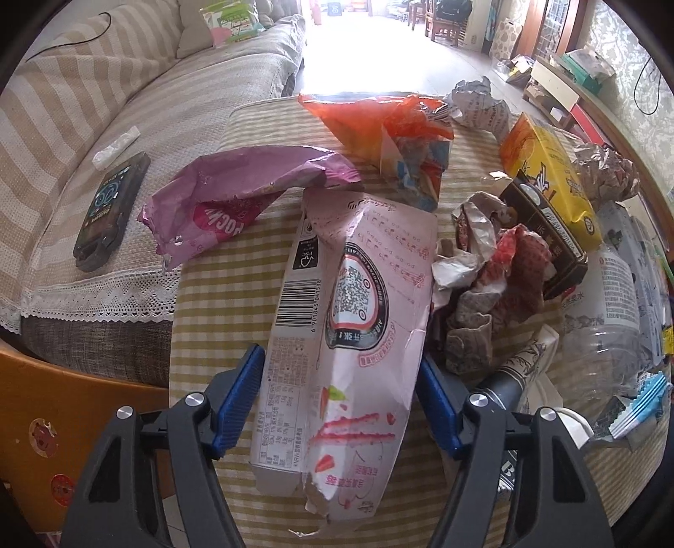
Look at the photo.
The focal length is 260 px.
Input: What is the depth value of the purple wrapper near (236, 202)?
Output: 15.2 cm
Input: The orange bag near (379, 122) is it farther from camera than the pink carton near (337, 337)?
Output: yes
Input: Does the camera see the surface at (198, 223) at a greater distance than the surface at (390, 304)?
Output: yes
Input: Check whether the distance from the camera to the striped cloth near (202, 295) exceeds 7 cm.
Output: yes
